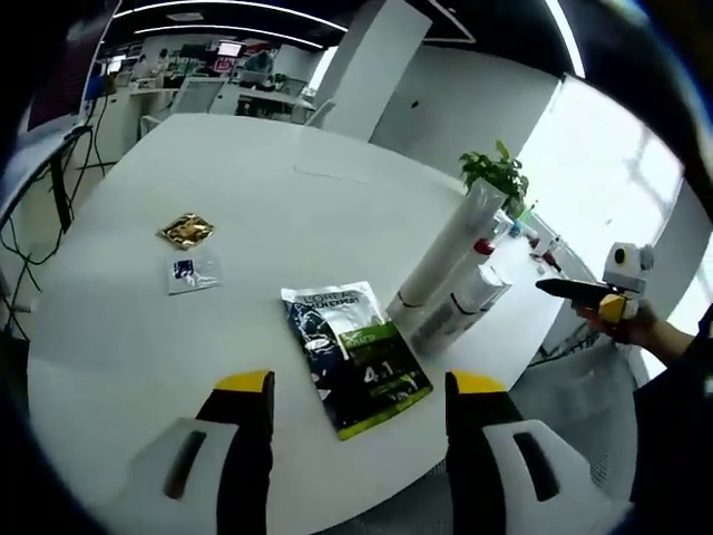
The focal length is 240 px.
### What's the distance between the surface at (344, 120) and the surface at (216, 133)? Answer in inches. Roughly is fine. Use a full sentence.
A straight line from the surface at (344, 120) to the surface at (216, 133) would be 99 inches long.

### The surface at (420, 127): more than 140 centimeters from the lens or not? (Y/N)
Y.

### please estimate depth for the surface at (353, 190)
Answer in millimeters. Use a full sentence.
Looking through the camera, the surface at (353, 190) is about 540 millimeters away.

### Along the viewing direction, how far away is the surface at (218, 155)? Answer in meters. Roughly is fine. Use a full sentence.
From where the picture was taken, the surface at (218, 155) is about 0.42 meters away.

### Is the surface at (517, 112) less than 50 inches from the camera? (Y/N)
N.

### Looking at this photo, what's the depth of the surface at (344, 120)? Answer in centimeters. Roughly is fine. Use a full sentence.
Relative to the camera, the surface at (344, 120) sits at a depth of 258 centimeters.

